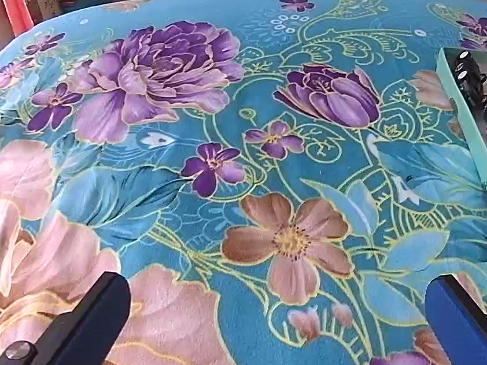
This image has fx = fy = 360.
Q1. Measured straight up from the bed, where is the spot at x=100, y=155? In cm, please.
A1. 0.0

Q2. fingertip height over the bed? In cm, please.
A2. 6.3

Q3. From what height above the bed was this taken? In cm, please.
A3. 18.4

